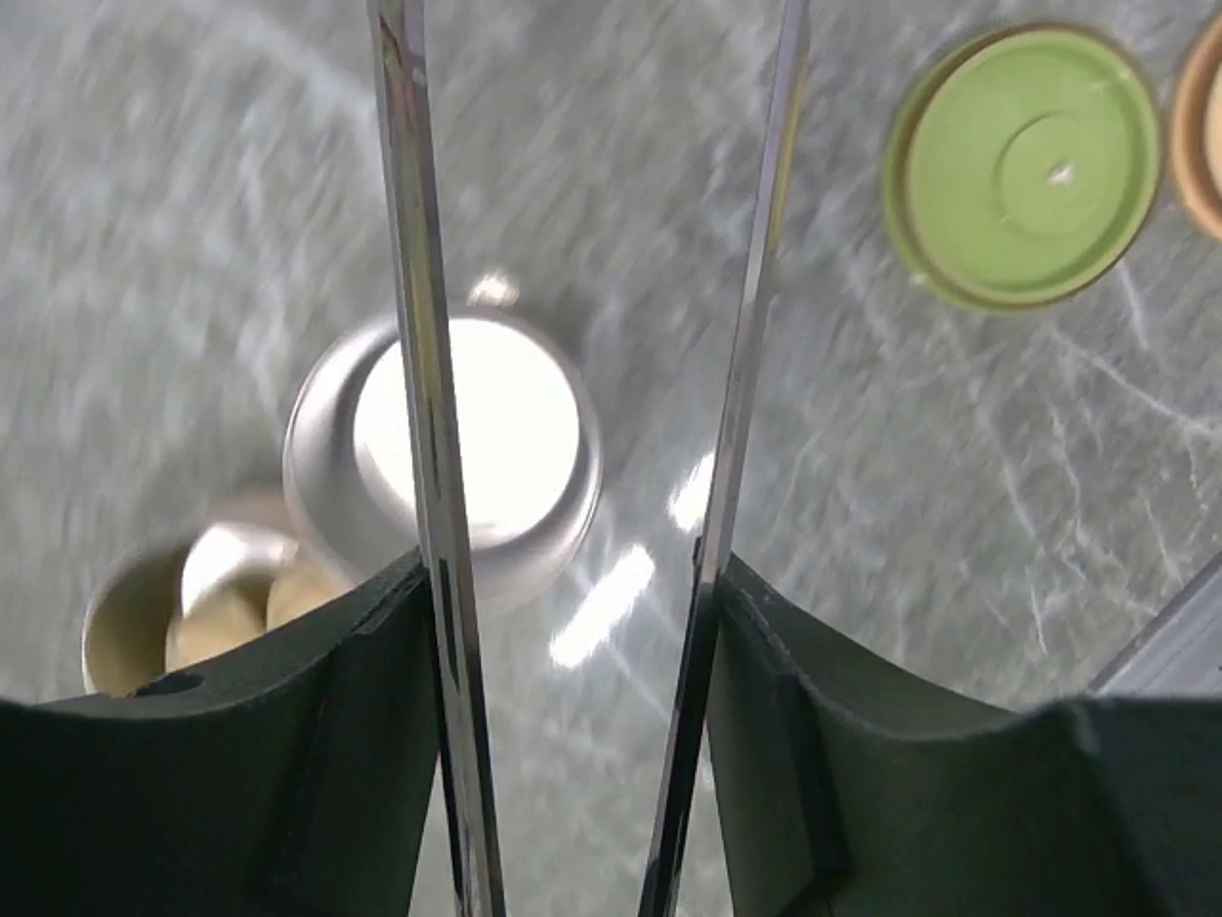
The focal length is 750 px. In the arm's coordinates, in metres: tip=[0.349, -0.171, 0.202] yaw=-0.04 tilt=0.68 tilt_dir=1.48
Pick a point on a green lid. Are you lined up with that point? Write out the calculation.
Green lid: pixel (1020, 180)
Spot straight below the gripper: (582, 419)
Error right in the picture ~ 0.182 m
Error up in the picture ~ 0.102 m
Picture right, in the arm's axes = (cos(yaw), sin(yaw)) = (cos(-0.04), sin(-0.04)) = (0.999, -0.040)
Picture up, in the arm's axes = (-sin(yaw), cos(yaw)) = (0.040, 0.999)
Move = error right * picture right + error up * picture up = 0.182 * (0.999, -0.040) + 0.102 * (0.040, 0.999) = (0.186, 0.095) m
Target = tip + move = (0.349, -0.171) + (0.186, 0.095) = (0.535, -0.076) m
Length of the move = sqrt(0.186**2 + 0.095**2) = 0.209 m
Lined up (within 0.02 m)? 0.209 >= 0.02, so no
